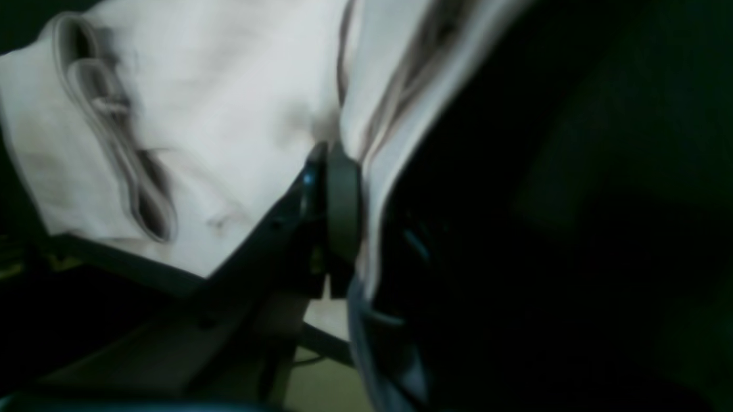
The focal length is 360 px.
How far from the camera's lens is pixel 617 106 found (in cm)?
11.4

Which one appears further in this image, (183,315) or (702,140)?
(702,140)

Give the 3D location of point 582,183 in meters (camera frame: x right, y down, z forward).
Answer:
(0.073, -0.008, 0.124)

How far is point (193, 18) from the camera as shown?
0.18m

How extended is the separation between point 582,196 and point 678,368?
65 millimetres

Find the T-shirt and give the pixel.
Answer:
(218, 92)

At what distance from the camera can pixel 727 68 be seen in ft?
0.33

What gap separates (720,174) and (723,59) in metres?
0.03

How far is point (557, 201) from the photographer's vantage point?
0.410 ft

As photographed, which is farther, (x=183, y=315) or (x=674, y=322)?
(x=674, y=322)

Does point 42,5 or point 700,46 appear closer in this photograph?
point 700,46

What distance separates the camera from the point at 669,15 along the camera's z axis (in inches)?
4.04

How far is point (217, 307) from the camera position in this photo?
0.06m

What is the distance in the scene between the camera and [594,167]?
0.12 metres

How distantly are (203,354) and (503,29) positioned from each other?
0.12 m

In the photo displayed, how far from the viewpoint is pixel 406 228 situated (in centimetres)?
8.1

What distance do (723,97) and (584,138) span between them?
0.04 meters

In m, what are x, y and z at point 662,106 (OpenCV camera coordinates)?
(0.089, -0.030, 0.109)
